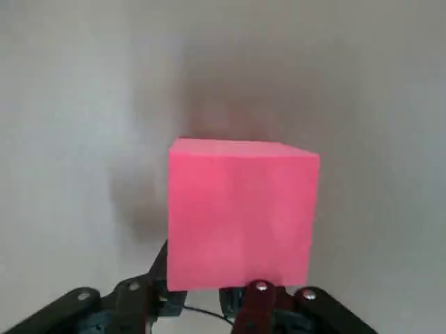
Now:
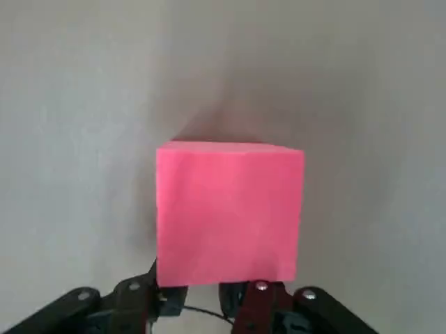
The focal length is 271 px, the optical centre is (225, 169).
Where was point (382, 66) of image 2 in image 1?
out of view
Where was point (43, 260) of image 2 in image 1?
[151, 82]
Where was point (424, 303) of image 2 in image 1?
out of view
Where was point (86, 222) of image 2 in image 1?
[188, 27]
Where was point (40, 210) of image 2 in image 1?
[138, 20]
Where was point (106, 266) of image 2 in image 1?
[217, 79]
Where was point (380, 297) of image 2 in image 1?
out of view
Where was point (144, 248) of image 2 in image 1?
[254, 50]
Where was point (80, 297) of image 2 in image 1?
on the gripper
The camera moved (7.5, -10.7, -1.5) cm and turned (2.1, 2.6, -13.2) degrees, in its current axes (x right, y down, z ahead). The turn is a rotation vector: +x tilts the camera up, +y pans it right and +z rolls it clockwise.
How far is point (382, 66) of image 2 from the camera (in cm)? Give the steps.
Match in image 1: out of view, so can't triangulate
Estimated depth ≈ 16.7 cm
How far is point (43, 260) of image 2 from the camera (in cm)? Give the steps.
Match in image 1: (151, 82)
Lens distortion: small
Without the rotation = (151, 82) rotated by (-2.1, -2.6, 13.2) degrees = (160, 76)
Shift in y = 76 − 260 = -184 px
Pixels from centre = 76 − 169 = -93 px
Depth = (focal length × move down − pixels from centre × move ahead) / shift = (271 × (-10.7) − (-93) × (-1.5)) / (-184) = (-2899.7 − 139.5) / (-184) = -3039.2 / (-184) = 16.5 cm
